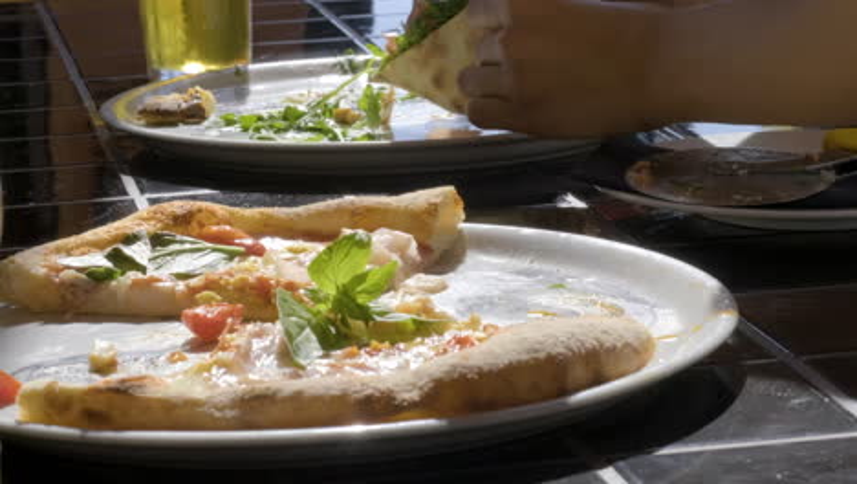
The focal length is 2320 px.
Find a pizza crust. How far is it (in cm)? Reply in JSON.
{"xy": [365, 400], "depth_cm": 90.5}
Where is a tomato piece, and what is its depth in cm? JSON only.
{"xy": [231, 239], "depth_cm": 113.9}
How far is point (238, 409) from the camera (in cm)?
90.4
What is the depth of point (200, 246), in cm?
111.3
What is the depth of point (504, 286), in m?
1.09
